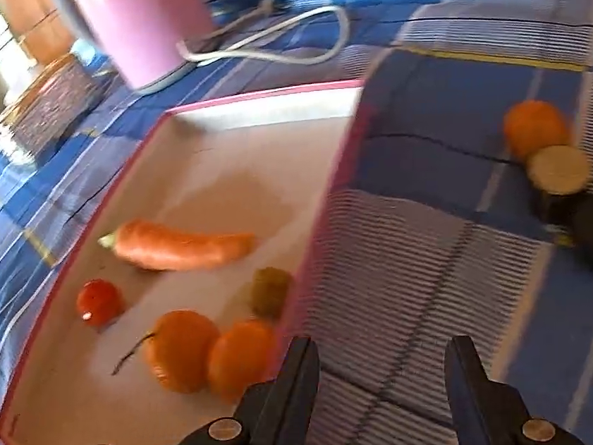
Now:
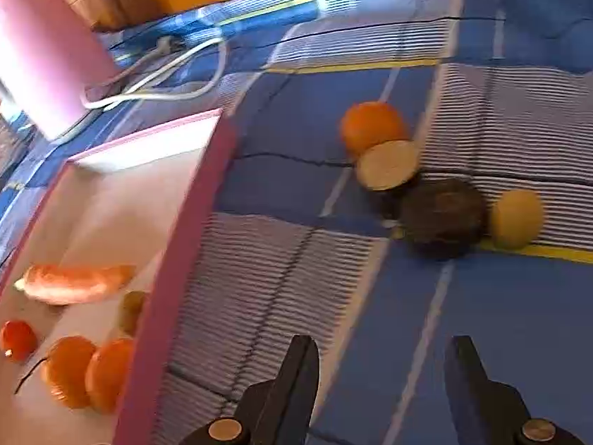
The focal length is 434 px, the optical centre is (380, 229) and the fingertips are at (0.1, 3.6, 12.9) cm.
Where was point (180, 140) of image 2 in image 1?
[311, 107]
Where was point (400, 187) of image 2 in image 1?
[575, 194]
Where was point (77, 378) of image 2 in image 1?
[194, 360]
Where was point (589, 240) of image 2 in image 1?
out of view
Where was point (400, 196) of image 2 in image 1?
[571, 203]
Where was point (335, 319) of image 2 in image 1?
[502, 322]
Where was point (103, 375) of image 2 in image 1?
[232, 361]
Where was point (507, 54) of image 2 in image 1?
out of view
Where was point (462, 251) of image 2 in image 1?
out of view
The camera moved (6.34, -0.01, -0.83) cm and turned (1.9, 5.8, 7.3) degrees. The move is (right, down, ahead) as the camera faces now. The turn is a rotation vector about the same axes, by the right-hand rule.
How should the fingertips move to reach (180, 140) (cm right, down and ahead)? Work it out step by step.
Match in image 1: (311, 107)
Lens distortion: too large to triangulate
Depth ≈ 31.7 cm
Right of the camera ≈ -16.0 cm
Down from the camera ≈ -7.1 cm
Offset = (right, down, depth) − fingertips = (-16.0, -7.1, 31.7) − (0.1, 3.6, 12.9) = (-16.1, -10.7, 18.8) cm
Between the fingers? no
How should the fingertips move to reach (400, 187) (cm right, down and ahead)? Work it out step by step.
Match in image 1: (575, 194)
Lens distortion: too large to triangulate
Depth ≈ 21.8 cm
Right of the camera = (x − centre x) × depth / focal length = (400 − 380) × 21.8 / 434 = 1.0 cm
Down from the camera = (y − centre y) × depth / focal length = (187 − 229) × 21.8 / 434 = -2.1 cm
Offset = (right, down, depth) − fingertips = (1.0, -2.1, 21.8) − (0.1, 3.6, 12.9) = (0.9, -5.7, 8.9) cm
Between the fingers? no
